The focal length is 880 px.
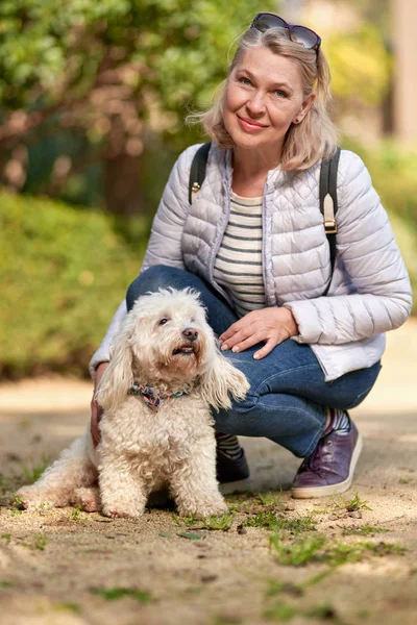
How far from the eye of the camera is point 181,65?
701 cm

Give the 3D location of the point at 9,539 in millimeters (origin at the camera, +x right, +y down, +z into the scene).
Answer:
(-664, 758, 2934)

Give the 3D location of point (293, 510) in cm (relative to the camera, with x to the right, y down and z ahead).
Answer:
(34, 79, 350)

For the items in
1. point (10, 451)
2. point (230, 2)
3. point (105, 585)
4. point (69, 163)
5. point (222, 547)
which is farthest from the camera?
point (69, 163)

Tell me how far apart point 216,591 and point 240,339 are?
1.40m

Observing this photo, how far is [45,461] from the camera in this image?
14.9 feet

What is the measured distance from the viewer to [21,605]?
2215 millimetres

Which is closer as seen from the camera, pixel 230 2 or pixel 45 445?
pixel 45 445

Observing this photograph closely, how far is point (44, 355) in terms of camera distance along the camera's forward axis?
7539mm

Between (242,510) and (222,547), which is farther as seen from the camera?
(242,510)

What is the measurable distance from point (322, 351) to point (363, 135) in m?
21.4

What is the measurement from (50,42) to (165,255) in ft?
11.0

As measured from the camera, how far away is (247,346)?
3.58 m

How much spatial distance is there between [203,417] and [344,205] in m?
1.03

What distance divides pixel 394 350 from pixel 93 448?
7000mm

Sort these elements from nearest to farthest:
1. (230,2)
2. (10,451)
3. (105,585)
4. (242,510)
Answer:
(105,585), (242,510), (10,451), (230,2)

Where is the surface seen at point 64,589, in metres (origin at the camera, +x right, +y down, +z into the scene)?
(-0.39, 0.75, 2.37)

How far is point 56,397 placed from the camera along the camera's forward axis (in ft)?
24.3

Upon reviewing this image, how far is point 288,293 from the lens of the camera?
3697mm

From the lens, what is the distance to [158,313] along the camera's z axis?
3352 mm

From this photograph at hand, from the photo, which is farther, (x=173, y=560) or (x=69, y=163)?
(x=69, y=163)

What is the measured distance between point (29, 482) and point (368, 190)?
211cm

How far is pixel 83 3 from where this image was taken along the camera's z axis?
6.51m
